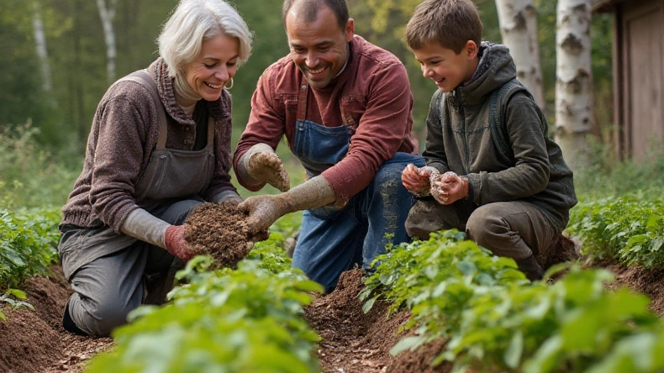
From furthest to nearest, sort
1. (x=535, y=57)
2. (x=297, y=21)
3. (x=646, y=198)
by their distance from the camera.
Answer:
1. (x=535, y=57)
2. (x=646, y=198)
3. (x=297, y=21)

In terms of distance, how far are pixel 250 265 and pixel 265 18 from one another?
29.8 meters

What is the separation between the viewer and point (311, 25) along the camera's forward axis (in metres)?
4.39

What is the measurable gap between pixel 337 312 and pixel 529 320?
9.20 feet

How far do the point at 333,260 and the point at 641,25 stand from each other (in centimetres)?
949

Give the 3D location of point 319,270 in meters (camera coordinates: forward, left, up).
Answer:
(5.35, 0.08, -0.56)

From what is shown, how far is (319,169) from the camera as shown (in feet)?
17.1

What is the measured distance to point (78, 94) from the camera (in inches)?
1159

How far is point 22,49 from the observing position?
70.2 ft

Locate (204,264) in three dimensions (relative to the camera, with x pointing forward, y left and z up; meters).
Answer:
(3.00, 0.49, -0.30)

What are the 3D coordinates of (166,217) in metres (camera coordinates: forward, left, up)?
(4.43, 0.94, -0.17)

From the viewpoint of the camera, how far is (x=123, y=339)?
2.37 metres

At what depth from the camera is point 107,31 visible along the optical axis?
2559 cm

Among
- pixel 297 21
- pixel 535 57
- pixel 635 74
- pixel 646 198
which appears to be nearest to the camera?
pixel 297 21

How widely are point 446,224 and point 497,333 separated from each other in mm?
2198

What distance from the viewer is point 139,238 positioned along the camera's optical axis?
399cm

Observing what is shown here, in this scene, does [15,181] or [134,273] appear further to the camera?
[15,181]

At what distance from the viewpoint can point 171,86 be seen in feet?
14.0

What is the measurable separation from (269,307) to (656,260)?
2769mm

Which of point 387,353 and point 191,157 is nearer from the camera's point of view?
point 387,353

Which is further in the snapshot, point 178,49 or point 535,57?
point 535,57

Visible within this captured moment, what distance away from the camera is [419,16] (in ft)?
13.8

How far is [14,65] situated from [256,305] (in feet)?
67.7
